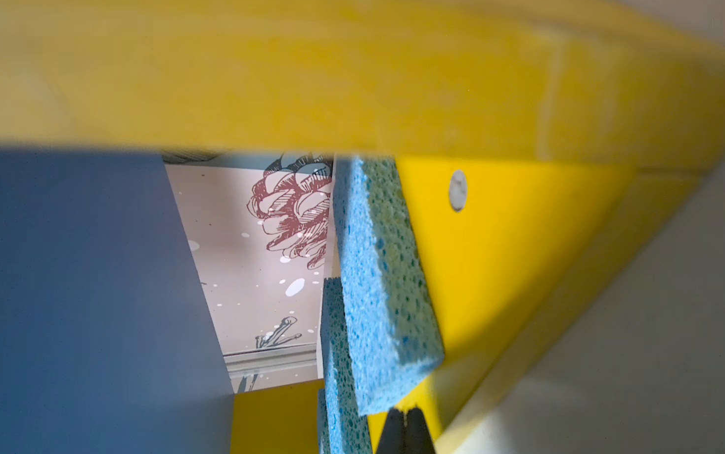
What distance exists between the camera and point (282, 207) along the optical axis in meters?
0.52

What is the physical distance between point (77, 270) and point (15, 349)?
3.7 centimetres

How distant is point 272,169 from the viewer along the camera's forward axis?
466 millimetres

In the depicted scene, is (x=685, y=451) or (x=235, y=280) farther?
(x=235, y=280)

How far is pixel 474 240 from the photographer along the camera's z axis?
75 mm

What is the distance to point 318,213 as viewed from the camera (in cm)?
53.3

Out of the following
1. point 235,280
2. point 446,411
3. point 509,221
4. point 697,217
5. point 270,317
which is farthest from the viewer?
point 270,317

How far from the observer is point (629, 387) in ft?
0.16

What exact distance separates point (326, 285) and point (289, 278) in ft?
1.34

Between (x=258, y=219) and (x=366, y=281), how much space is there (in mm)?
437

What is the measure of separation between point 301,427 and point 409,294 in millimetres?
433

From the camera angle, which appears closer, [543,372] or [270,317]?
[543,372]

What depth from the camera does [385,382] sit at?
103mm

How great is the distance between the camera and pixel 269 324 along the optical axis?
2.510ft

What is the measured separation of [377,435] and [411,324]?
0.11 meters

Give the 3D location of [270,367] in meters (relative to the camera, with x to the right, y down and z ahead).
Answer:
(-0.221, 0.324, 0.855)

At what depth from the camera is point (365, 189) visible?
0.12 metres

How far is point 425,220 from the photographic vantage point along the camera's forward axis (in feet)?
0.34

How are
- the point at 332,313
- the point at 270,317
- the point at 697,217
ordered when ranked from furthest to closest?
the point at 270,317 → the point at 332,313 → the point at 697,217

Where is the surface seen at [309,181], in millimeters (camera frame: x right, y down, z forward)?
(-71, -59, 485)

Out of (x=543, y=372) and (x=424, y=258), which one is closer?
(x=543, y=372)

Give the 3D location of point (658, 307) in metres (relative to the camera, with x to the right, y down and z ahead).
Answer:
(0.045, 0.011, 0.045)

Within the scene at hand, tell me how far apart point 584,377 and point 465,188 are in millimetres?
45
